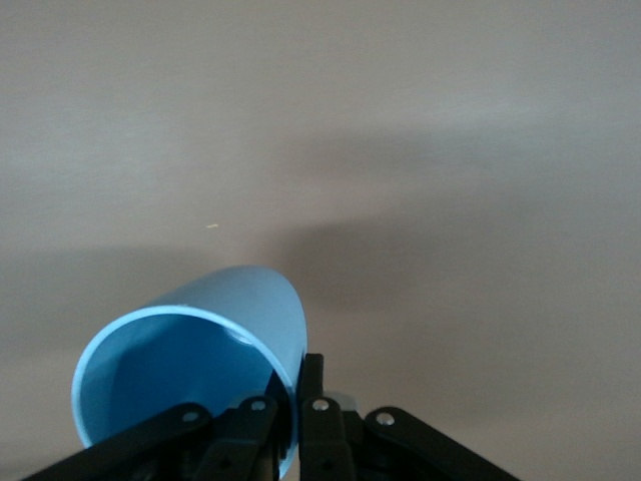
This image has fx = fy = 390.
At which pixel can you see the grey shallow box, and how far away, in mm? I don't see a grey shallow box.
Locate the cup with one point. (200, 362)
